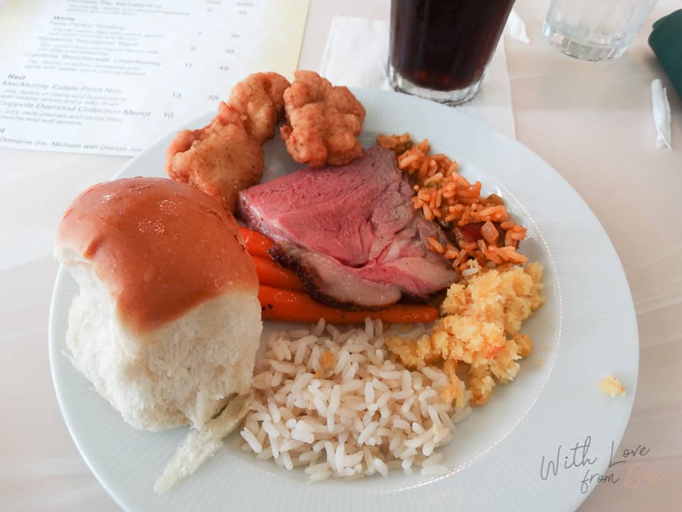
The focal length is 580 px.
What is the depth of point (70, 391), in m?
0.21
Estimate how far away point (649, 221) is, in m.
0.29
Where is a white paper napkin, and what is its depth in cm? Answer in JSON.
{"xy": [371, 59], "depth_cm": 34.9}
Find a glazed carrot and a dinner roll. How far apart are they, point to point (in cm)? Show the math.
Glazed carrot: pixel (331, 315), depth: about 25.7 cm
Dinner roll: pixel (160, 300), depth: about 19.0 cm
Difference in the image plane: about 5.6 cm
Depth difference = 25.7 - 19.0 = 6.7 cm
Straight-line distance = sqrt(difference in the image plane^2 + depth difference^2) = sqrt(5.6^2 + 6.7^2) = 8.7 cm
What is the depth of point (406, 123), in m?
0.30
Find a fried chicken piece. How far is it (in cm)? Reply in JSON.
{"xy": [229, 140], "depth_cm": 27.7}
